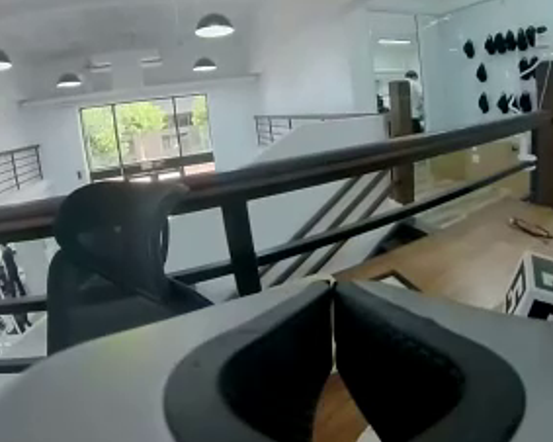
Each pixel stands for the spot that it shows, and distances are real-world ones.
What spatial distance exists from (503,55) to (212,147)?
5.128m

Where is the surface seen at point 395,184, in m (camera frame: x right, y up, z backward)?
(1.074, 0.298, -2.526)

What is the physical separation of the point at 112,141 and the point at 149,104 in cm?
105.7

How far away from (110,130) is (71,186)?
4.995 ft

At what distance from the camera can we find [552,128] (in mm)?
1050

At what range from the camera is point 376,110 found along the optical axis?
3229 mm

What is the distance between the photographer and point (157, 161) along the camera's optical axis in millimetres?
5649

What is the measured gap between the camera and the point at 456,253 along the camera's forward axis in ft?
2.248

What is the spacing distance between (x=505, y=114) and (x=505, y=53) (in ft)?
2.510

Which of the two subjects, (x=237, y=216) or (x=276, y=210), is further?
(x=276, y=210)

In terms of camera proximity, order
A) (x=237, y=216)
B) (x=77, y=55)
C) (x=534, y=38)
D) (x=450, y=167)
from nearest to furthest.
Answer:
(x=237, y=216) → (x=534, y=38) → (x=450, y=167) → (x=77, y=55)

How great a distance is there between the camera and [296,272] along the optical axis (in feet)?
7.960

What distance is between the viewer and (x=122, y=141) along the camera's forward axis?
5414mm

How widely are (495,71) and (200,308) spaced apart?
13.210 ft

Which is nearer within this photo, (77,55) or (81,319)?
(81,319)

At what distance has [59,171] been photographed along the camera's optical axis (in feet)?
18.259

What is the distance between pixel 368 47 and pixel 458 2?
1450 millimetres

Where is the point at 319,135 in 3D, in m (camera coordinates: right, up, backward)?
(0.339, 0.678, -2.286)

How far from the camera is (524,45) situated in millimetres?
2179

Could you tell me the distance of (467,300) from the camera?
1.749ft

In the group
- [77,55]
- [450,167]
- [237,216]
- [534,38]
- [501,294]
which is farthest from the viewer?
[77,55]

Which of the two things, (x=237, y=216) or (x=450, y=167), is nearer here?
(x=237, y=216)

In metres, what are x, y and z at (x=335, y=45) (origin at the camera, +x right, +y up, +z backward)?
(0.672, 2.102, -3.086)
